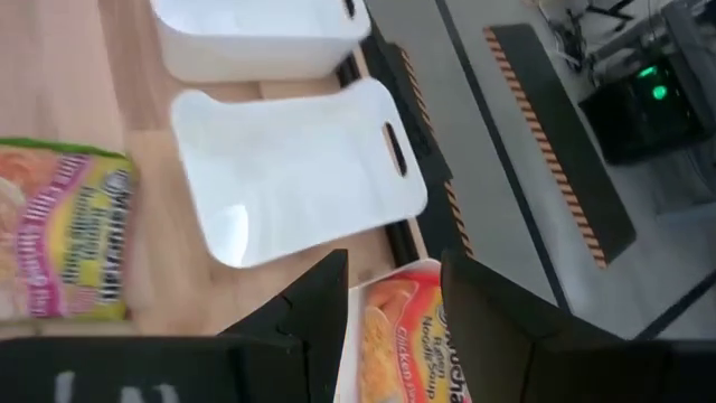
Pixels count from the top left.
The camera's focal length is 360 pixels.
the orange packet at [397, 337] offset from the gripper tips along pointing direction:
16 centimeters
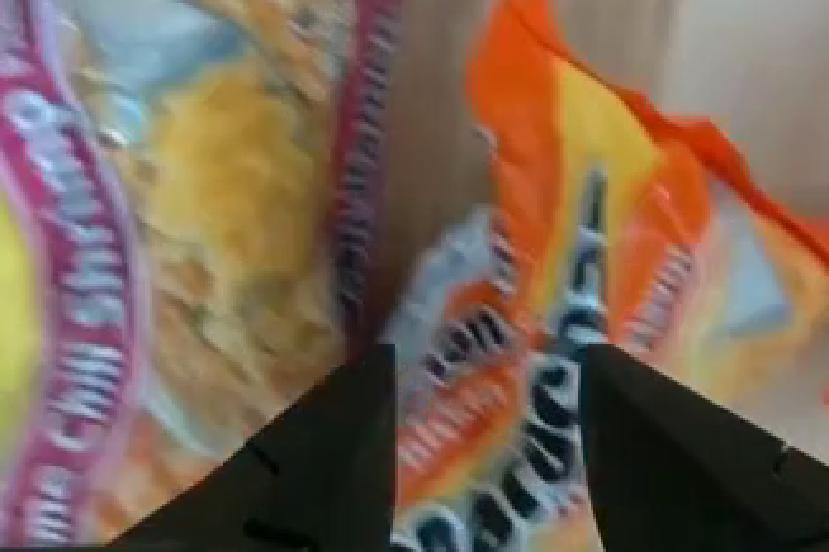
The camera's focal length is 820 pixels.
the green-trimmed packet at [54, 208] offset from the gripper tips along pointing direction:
3 centimeters
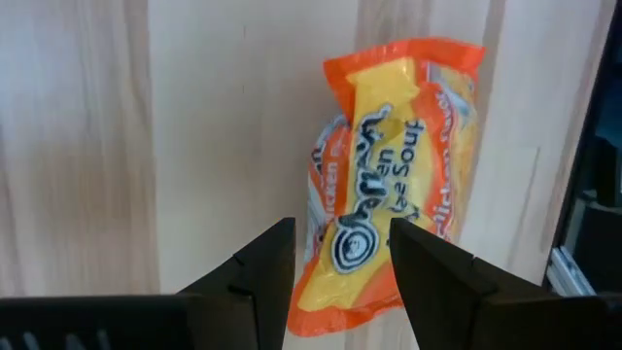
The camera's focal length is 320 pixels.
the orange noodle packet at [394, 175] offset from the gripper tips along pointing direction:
3 centimeters
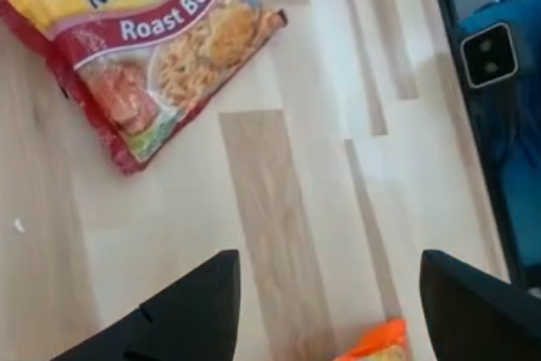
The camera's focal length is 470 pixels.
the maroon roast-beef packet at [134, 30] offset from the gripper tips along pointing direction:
15 centimeters
